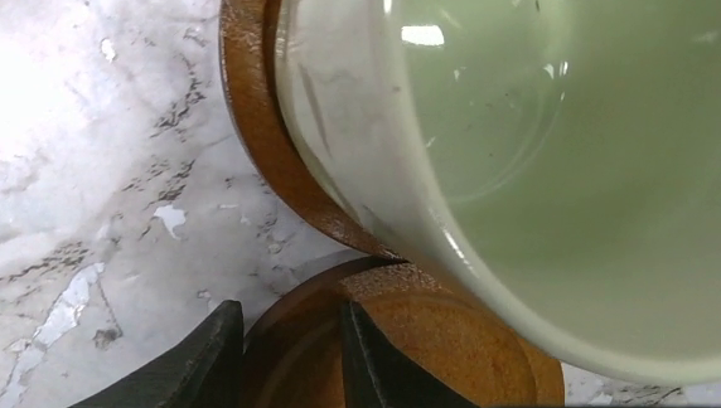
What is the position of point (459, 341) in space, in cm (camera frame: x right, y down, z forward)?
(2.9, 4.1, 16.1)

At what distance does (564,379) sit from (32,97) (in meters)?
0.17

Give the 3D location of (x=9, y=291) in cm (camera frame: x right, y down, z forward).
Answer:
(-9.0, 2.2, 13.2)

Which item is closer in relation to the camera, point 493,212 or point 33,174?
point 33,174

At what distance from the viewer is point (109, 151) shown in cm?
13.4

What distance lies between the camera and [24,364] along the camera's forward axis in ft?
0.44

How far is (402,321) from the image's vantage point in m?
0.16

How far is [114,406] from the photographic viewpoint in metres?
0.07

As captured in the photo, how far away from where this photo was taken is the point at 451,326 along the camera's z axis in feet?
0.52

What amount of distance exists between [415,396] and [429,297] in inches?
2.93

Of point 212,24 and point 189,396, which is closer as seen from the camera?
point 189,396

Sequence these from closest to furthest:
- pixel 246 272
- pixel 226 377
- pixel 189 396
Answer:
pixel 189 396 < pixel 226 377 < pixel 246 272

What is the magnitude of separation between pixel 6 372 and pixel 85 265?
0.04m

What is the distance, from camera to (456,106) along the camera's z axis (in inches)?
5.94

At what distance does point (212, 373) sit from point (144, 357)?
6.2cm

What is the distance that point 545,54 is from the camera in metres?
0.16

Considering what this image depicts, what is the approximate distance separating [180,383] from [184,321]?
6.4 centimetres

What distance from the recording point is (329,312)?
14.9cm

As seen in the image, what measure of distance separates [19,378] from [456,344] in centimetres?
12.2

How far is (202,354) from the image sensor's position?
100 mm

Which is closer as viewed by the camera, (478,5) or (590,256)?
(590,256)

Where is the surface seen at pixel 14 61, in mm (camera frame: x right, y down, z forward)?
(-82, -34, 125)

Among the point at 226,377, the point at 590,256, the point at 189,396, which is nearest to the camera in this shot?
the point at 189,396
